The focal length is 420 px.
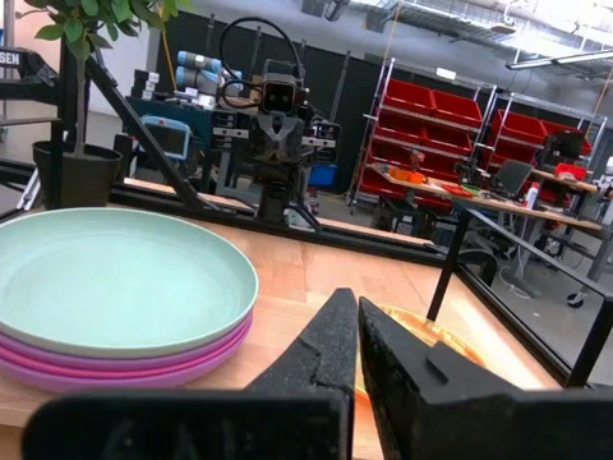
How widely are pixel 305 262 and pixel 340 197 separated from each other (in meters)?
3.410

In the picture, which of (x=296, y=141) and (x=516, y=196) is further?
(x=516, y=196)

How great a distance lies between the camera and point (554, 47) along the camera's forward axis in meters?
4.259

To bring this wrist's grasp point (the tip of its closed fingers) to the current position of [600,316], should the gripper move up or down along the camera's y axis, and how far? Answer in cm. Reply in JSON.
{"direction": "down", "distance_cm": 2.9}

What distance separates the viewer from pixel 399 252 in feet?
2.495

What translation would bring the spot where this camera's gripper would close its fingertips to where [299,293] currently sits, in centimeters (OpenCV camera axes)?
(-2.1, 6.4, 43.3)

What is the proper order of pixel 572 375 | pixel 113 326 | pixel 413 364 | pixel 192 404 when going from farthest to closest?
1. pixel 113 326
2. pixel 572 375
3. pixel 413 364
4. pixel 192 404

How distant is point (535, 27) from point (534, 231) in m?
2.299

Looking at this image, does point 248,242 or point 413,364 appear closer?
point 413,364

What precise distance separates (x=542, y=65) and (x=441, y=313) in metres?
4.776

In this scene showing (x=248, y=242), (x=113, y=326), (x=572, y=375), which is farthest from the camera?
(x=248, y=242)

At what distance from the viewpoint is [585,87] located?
435.6 cm

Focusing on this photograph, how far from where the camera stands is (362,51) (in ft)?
14.398

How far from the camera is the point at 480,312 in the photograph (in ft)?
2.004

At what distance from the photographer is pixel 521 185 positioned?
3.307 metres

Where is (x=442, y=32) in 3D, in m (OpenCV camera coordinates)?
(1.432, -2.077, 4.324)

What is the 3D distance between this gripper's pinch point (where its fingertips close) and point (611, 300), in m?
0.193

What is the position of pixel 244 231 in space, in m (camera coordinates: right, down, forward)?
(-0.106, 0.003, 0.717)

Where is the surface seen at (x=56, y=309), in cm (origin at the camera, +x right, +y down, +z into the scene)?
(-16.9, 5.4, 28.0)

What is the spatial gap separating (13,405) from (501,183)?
368.3cm

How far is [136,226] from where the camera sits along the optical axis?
0.378 metres

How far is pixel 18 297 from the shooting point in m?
0.275

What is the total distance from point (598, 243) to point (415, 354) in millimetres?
4142

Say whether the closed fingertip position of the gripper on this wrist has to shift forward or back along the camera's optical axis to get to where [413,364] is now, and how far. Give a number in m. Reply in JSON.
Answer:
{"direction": "back", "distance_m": 0.043}

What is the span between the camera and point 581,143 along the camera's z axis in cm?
362.8

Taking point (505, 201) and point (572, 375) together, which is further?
point (505, 201)

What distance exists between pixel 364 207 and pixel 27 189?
10.573 feet
